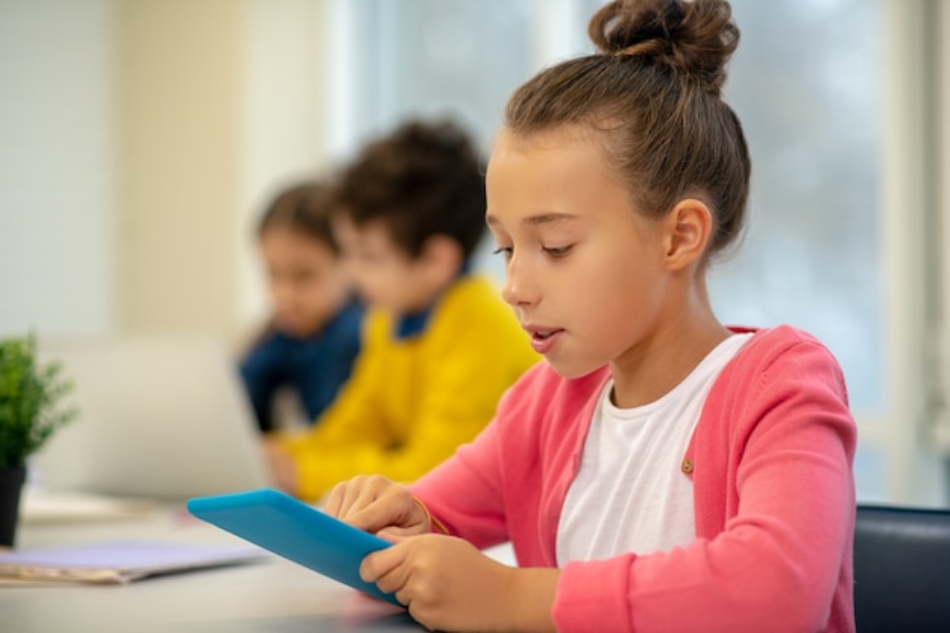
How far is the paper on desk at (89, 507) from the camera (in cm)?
168.1
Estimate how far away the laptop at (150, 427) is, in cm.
190.1
